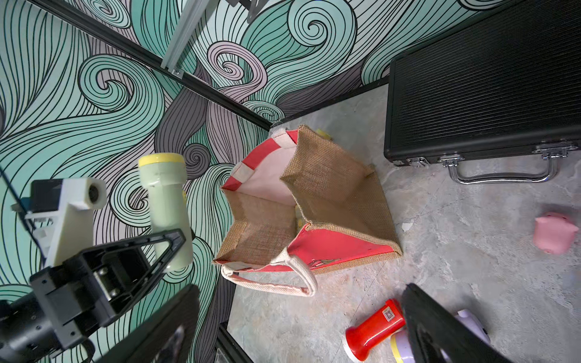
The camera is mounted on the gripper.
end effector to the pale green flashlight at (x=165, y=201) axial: 5.1 in
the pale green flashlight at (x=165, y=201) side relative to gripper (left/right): left
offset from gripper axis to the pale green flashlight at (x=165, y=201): left 5.8 in; down 1.4 in
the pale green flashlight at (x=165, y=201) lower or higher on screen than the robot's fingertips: higher
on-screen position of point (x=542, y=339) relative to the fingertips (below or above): below
